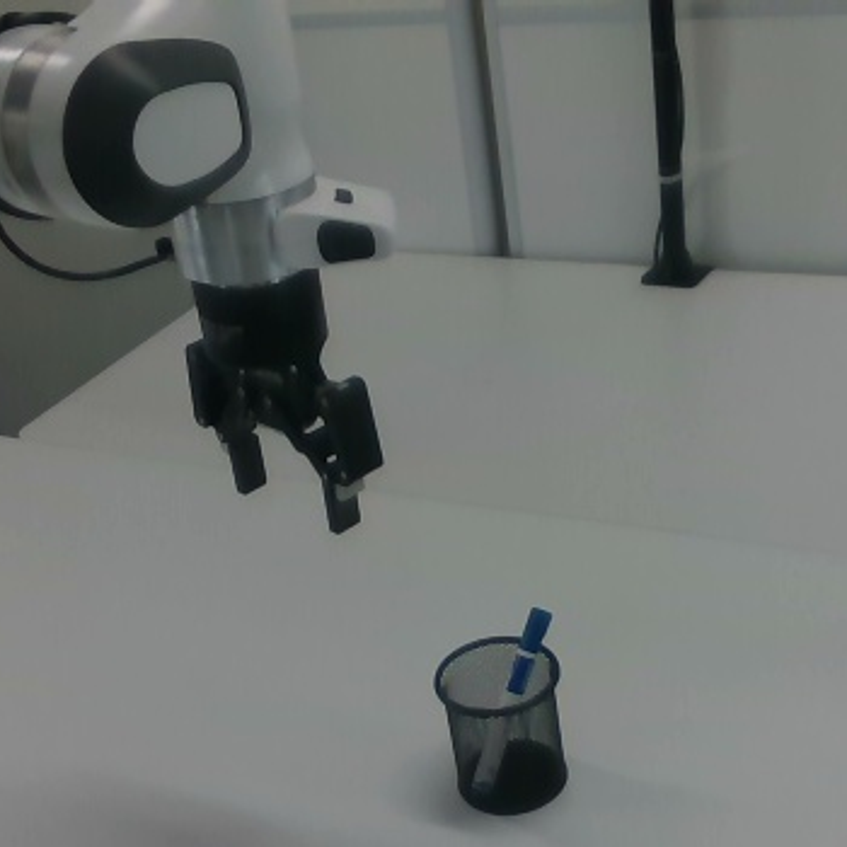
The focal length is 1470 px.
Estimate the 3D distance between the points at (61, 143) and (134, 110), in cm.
3.9
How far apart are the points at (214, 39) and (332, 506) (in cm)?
28.4
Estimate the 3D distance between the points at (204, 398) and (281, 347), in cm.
11.2
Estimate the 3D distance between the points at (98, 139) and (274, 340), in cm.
17.9
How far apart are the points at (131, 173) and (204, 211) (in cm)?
9.4
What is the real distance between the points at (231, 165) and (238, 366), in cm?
13.4
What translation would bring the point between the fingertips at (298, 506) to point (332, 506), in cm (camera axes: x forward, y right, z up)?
-4.6, 2.6, -0.2
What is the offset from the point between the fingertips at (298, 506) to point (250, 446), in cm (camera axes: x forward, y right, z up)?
1.2, -3.3, 4.0
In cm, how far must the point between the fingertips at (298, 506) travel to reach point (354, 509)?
5.5
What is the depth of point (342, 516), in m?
0.91
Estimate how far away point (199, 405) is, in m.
0.96
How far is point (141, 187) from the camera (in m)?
0.72
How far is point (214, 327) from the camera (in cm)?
86.0
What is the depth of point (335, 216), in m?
0.82
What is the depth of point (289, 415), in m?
0.89
